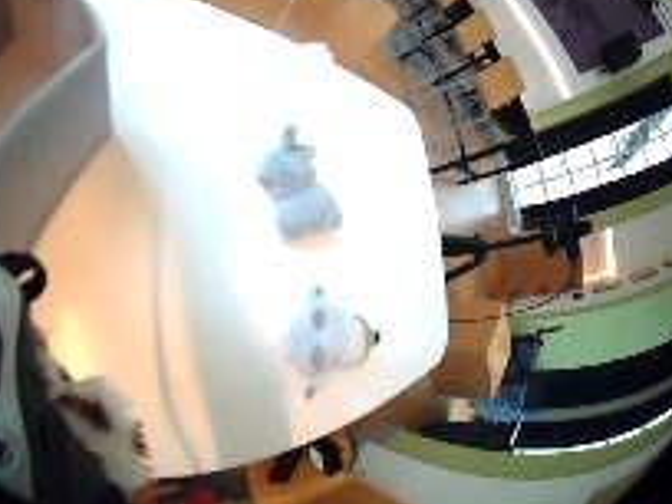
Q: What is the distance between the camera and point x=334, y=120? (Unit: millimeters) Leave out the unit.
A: 457
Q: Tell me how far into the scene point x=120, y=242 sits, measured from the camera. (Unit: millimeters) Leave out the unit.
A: 215
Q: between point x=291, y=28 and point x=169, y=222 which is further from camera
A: point x=291, y=28
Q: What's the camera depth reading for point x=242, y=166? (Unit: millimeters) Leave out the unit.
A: 322
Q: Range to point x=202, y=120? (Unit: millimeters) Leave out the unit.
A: 278
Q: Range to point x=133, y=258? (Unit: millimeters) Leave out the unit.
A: 226
